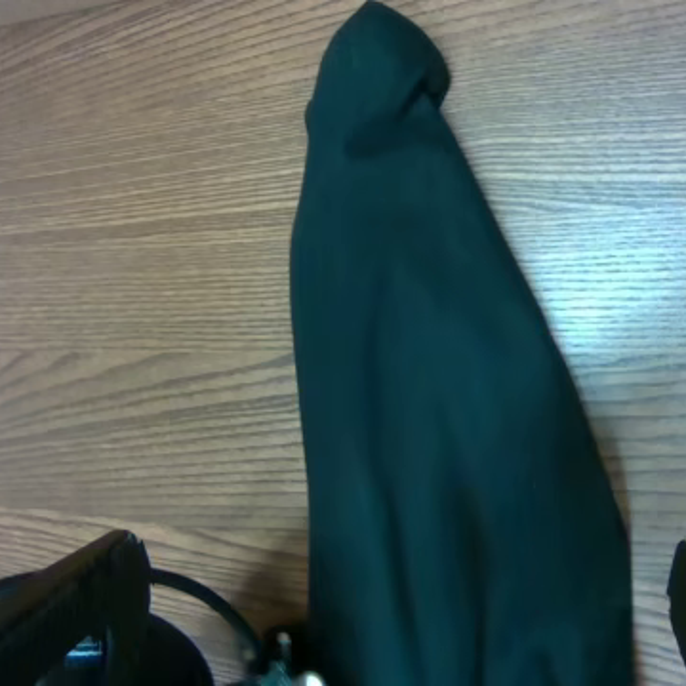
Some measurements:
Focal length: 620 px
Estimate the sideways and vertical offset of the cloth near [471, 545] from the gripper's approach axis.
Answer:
3.5 cm right / 18.0 cm down
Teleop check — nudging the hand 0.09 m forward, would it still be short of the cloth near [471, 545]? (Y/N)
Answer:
Y
